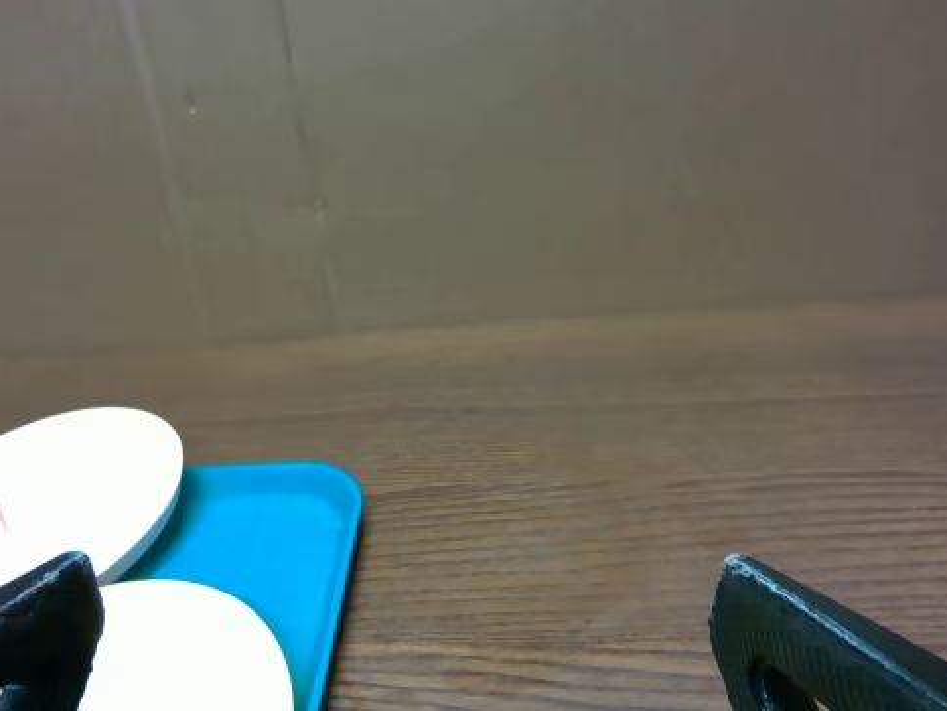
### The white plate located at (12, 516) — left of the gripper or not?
Yes

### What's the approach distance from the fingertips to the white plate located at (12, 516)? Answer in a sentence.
The white plate located at (12, 516) lies ahead of the gripper tips, along the gripper axis, by 25.8 cm.

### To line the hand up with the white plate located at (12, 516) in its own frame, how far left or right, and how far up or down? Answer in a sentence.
The in-plane displacement from the gripper axis to the white plate located at (12, 516) amounts to 25.5 cm to the left and 19.7 cm down.

